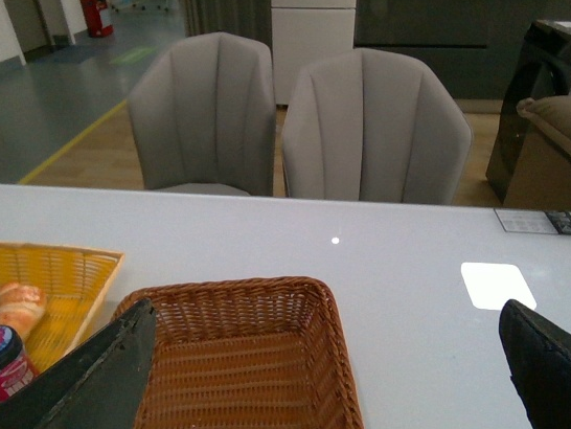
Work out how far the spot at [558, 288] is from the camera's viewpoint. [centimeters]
Approximately 62.2 cm.
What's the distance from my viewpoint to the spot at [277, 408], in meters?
It's roughly 0.432 m from the lens.
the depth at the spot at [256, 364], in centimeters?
Roughly 47.8 cm from the viewpoint.
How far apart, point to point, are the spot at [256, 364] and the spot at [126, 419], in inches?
16.3 in
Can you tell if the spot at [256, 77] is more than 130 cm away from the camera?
no
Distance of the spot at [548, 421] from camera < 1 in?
no
